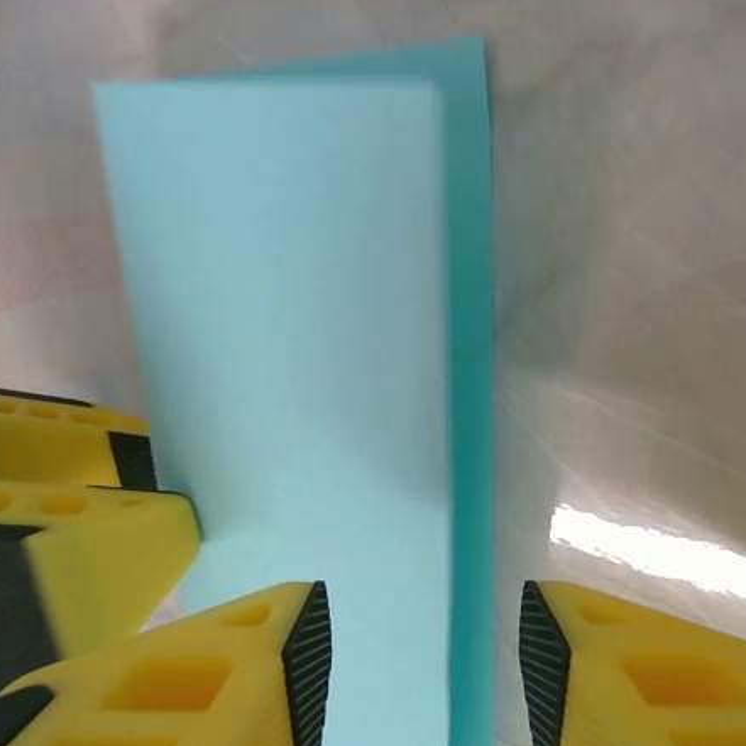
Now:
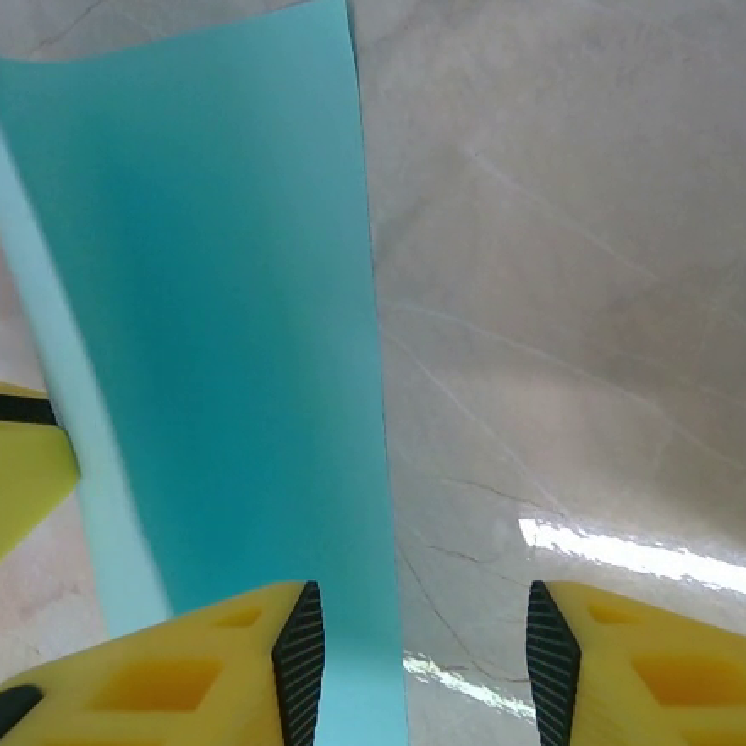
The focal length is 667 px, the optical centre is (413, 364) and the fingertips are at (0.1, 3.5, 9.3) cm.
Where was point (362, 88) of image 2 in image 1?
[495, 141]
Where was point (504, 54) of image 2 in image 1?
[680, 118]
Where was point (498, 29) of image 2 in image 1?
[673, 89]
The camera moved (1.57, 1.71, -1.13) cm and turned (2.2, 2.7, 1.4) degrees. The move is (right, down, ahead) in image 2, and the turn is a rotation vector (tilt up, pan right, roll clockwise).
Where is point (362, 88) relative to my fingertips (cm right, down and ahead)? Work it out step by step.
Match in image 1: (495, 141)
Lens distortion: small
Without the rotation = (495, 141) rotated by (-2.2, -2.7, -1.4) degrees = (457, 169)
Shift in x = 457 - 362 = 95 px
Pixels from centre = 457 - 413 = 44 px
Depth = (focal length * move right - pixels from centre * move ahead) / shift = (667 * 1.57 - 44 * (-1.13)) / 95 = (1047.19 - (-49.72)) / 95 = 1096.91 / 95 = 11.5 cm
Right of the camera = (x - centre x) * depth / focal length = (362 - 413) * 11.5 / 667 = -0.9 cm
Down from the camera = (y - centre y) * depth / focal length = (88 - 364) * 11.5 / 667 = -4.8 cm
From the fingertips = (right, down, depth) - fingertips = (-0.9, -4.8, 11.5) - (0.1, 3.5, 9.3) = (-1.0, -8.3, 2.2) cm
Is that point where the fingertips would close? no
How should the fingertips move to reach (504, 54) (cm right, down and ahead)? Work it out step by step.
Match in image 1: (680, 118)
Lens distortion: small
Without the rotation = (680, 118) rotated by (-2.2, -2.7, -1.4) degrees = (635, 145)
Shift in x = 635 - 504 = 131 px
Pixels from centre = 635 - 413 = 222 px
Depth = (focal length * move right - pixels from centre * move ahead) / shift = (667 * 1.57 - 222 * (-1.13)) / 131 = (1047.19 - (-250.86)) / 131 = 1298.05 / 131 = 9.9 cm
Right of the camera = (x - centre x) * depth / focal length = (504 - 413) * 9.9 / 667 = 1.4 cm
Down from the camera = (y - centre y) * depth / focal length = (54 - 364) * 9.9 / 667 = -4.6 cm
From the fingertips = (right, down, depth) - fingertips = (1.4, -4.6, 9.9) - (0.1, 3.5, 9.3) = (1.3, -8.1, 0.6) cm
Is that point where the fingertips would close? no
